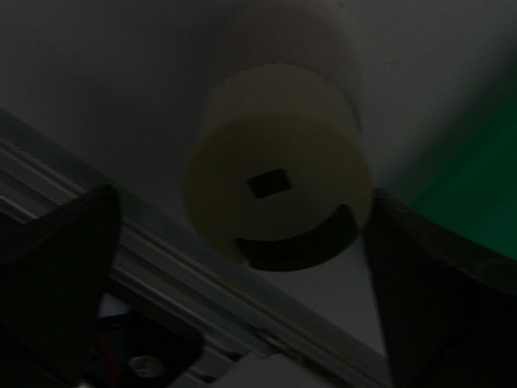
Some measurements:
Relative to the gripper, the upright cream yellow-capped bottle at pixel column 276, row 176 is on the right.
